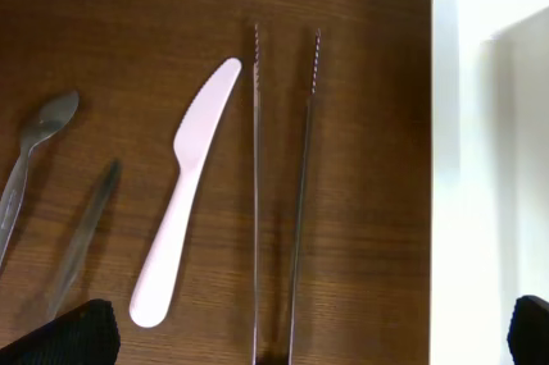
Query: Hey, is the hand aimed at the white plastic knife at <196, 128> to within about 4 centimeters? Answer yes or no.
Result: No.
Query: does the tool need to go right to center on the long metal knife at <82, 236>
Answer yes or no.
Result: No.
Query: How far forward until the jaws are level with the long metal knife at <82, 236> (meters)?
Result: 0.133 meters.
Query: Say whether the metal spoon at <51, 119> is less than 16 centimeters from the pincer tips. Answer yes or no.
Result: No.
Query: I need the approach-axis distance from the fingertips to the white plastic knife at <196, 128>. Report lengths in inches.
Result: 7.0 inches.
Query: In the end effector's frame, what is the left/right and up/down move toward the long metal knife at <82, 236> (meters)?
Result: Left: 0.138 meters, down: 0.069 meters.
